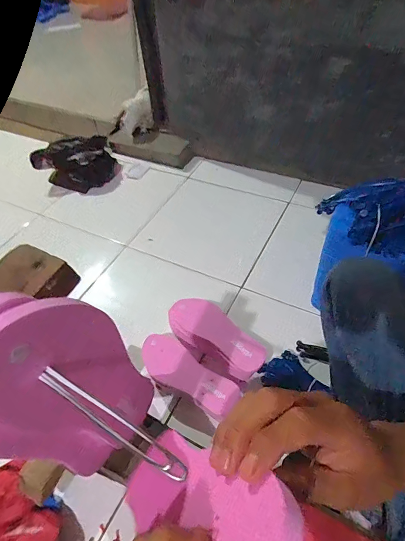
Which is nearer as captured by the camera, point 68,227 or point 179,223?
point 68,227

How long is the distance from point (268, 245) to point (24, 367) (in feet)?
3.525

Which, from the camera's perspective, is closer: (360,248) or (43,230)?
(360,248)

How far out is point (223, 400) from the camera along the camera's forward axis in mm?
657

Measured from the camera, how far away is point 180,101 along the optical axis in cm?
114.0

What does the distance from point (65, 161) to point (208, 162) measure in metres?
0.524

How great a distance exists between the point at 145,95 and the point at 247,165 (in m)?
0.476

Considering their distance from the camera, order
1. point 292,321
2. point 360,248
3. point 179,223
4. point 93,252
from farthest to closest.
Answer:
point 179,223, point 93,252, point 292,321, point 360,248

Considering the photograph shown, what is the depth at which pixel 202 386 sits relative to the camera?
0.669 m

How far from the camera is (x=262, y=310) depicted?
0.832 meters

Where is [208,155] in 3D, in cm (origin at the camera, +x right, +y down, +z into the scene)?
(2.1, -42.8, 123.4)

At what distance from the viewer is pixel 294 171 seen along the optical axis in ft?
3.683

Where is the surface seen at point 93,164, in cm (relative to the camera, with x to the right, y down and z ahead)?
(-40.2, -38.9, 121.6)

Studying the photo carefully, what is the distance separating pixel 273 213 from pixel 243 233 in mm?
147

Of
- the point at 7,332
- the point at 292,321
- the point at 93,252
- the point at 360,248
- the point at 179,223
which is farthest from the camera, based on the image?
the point at 179,223

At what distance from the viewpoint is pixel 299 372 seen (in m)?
0.701

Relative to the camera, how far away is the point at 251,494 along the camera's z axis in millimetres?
172

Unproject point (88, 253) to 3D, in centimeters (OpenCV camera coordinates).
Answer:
(-37.7, -5.5, 109.1)

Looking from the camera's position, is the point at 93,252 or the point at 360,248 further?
the point at 93,252

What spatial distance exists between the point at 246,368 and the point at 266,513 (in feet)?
1.785

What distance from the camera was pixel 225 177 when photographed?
49.10 inches

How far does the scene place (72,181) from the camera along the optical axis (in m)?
1.228

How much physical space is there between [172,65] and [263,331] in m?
0.879
